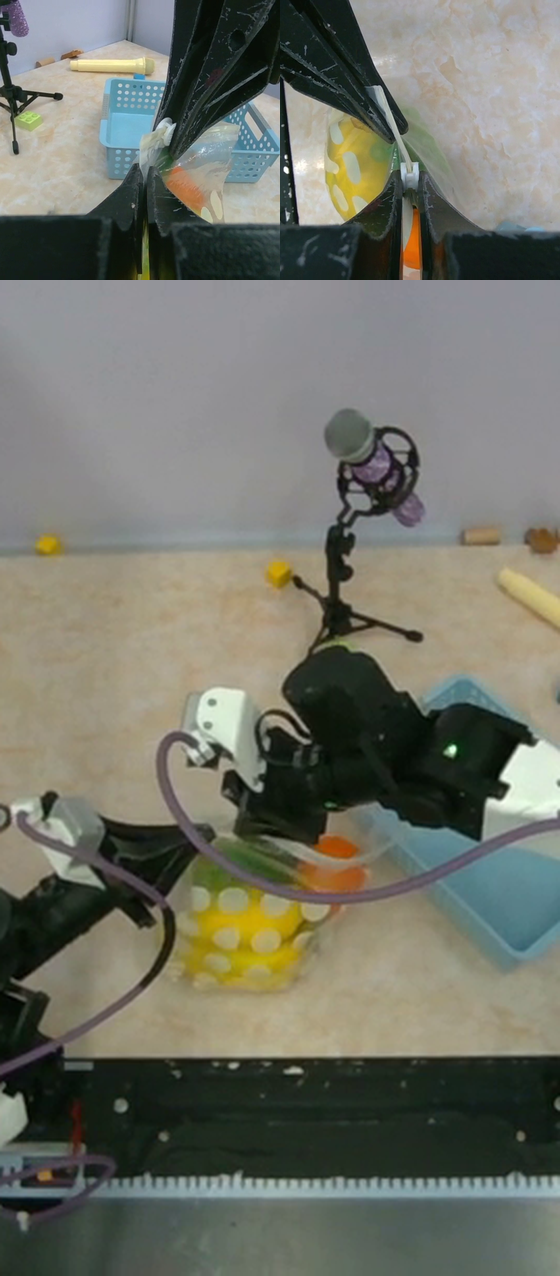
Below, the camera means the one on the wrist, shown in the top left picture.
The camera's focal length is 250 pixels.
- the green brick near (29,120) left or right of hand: left
